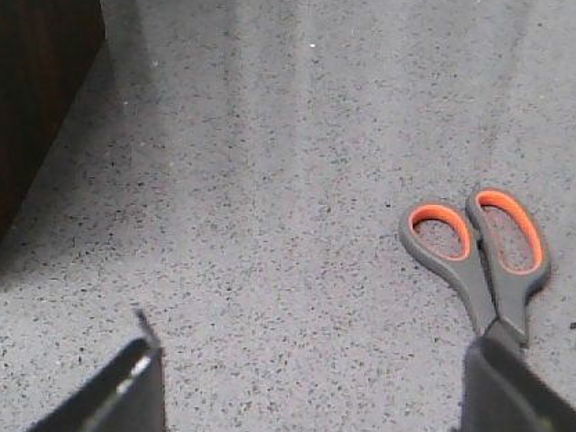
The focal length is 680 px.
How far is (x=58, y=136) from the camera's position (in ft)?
1.43

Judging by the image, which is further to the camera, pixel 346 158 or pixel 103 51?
pixel 103 51

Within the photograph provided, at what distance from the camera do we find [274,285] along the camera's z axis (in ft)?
1.16

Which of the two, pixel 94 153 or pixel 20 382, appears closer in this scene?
pixel 20 382

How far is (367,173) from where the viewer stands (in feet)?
1.36

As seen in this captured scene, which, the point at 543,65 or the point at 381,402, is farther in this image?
the point at 543,65

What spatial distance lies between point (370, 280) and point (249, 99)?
0.578ft

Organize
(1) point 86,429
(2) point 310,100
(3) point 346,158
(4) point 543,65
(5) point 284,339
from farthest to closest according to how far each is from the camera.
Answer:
(4) point 543,65 > (2) point 310,100 > (3) point 346,158 > (5) point 284,339 > (1) point 86,429

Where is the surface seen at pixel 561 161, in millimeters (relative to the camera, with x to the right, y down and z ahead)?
(174, -35, 424)

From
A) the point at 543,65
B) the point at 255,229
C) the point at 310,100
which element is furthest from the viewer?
the point at 543,65

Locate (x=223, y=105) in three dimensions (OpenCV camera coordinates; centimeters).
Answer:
(-4.4, -7.5, 46.4)

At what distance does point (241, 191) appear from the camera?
404 mm

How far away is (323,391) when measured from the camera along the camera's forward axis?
0.31m

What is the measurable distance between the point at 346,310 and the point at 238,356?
5.9 cm

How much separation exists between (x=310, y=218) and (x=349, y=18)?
0.764 feet

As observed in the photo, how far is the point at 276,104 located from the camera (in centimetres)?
46.6

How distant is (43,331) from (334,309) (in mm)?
140

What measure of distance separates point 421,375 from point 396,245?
8.2 centimetres

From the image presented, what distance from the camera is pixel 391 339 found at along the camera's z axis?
32.9cm

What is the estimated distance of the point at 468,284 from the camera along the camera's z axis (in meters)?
0.34

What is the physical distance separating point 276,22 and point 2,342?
32.8 centimetres

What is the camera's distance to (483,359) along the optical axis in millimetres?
104

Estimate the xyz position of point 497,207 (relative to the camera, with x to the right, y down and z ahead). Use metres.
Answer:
(0.123, -0.005, 0.394)
